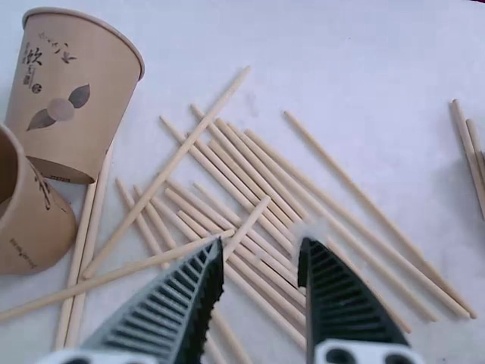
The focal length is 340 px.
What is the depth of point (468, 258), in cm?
22.0
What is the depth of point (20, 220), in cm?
12.4
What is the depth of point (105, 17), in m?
0.238
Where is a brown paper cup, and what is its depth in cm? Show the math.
Position in the image: (79, 70)
Opposite edges: (59, 179), (88, 16)
Span in pixels = √((88 - 59)² + (179 - 16)²) = 166 px
Physical span ≈ 8.1 cm
Distance from the camera = focal length × physical span / span in pixels = 340 × 8.1 / 166 = 16.6 cm
